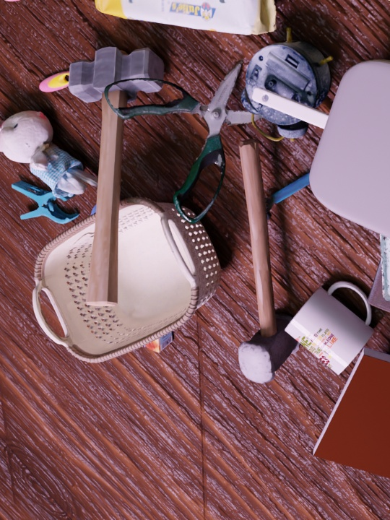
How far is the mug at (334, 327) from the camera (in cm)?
85.7
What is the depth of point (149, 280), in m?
0.838
